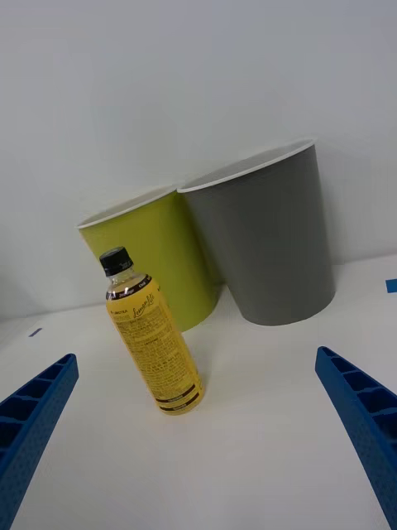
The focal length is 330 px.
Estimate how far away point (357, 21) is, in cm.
42.6
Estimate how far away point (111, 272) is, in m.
0.338
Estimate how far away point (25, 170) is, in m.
0.712
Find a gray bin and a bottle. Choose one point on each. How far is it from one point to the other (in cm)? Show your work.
Gray bin: pixel (266, 228), depth ≈ 41.0 cm
Bottle: pixel (138, 308), depth ≈ 33.6 cm
Gap across the image ≈ 17.4 cm
Depth gap = 41.0 − 33.6 = 7.4 cm
Distance = √(gap across the image² + depth gap²) = √(17.4² + 7.4²) = 18.9 cm
